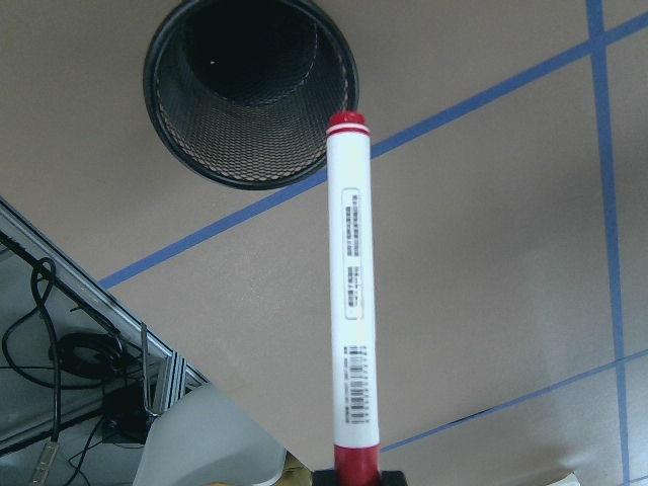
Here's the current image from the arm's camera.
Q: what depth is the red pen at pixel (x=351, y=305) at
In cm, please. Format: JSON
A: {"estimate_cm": 15.1}
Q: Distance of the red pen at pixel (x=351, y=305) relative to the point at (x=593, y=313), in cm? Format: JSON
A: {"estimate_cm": 45.0}
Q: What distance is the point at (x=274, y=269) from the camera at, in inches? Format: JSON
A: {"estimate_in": 16.0}
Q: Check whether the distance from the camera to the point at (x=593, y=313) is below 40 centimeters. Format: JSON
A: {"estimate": false}
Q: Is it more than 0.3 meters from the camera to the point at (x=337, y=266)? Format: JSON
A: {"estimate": false}
